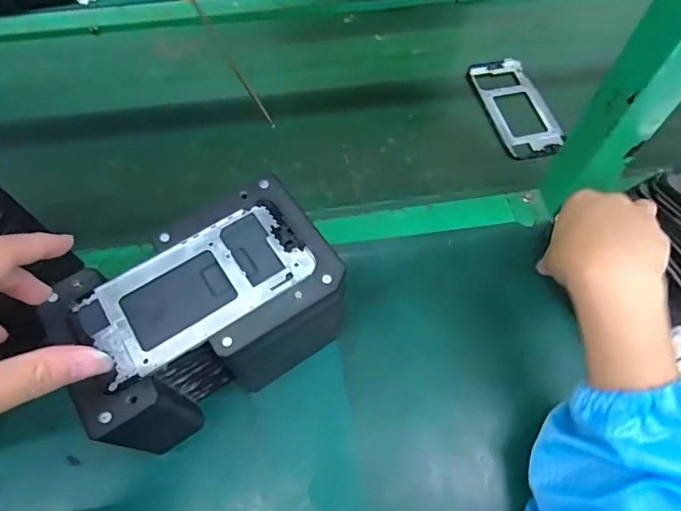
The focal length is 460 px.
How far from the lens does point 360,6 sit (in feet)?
2.184

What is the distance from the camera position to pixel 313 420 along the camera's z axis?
38.4 centimetres

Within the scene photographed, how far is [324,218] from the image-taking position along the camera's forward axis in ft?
1.579

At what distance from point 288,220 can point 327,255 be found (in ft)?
0.133

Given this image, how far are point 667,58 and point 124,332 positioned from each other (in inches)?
15.96

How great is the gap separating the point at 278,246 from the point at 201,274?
57mm

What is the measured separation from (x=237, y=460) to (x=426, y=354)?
186mm

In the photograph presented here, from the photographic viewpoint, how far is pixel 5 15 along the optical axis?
63.8 centimetres

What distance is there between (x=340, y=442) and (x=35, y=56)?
0.644 m

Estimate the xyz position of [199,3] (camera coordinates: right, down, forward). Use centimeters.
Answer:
(-20.2, -36.0, 65.4)

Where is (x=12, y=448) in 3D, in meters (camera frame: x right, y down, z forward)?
(-0.266, 0.157, 0.371)

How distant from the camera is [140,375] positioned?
28.7 cm

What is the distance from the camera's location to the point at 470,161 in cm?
53.4

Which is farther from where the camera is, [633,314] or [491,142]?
[491,142]

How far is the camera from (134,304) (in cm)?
31.3

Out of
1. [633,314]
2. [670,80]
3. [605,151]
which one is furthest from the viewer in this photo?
[605,151]

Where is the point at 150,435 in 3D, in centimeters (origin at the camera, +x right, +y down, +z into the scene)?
(-13.0, 12.3, 31.2)

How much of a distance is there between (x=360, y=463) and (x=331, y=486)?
1.14 inches

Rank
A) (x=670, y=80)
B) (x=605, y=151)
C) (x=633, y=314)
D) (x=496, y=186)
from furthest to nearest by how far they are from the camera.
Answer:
(x=496, y=186)
(x=605, y=151)
(x=670, y=80)
(x=633, y=314)

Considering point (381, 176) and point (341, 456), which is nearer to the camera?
point (341, 456)

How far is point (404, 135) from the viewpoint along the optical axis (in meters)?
0.554

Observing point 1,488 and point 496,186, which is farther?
point 496,186

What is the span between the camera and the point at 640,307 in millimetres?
295
